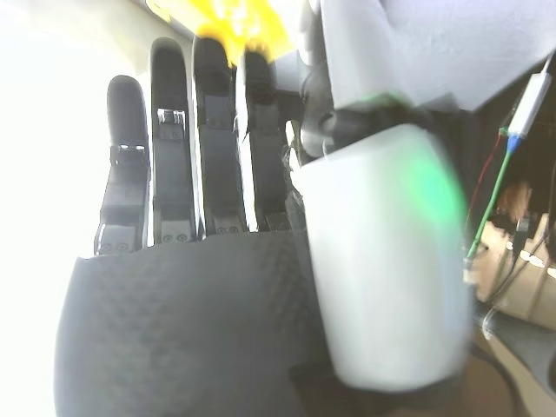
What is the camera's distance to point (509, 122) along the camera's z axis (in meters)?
0.379

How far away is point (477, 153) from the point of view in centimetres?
76.4

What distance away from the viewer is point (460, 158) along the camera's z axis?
760mm

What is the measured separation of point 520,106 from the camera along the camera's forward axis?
36.7 centimetres
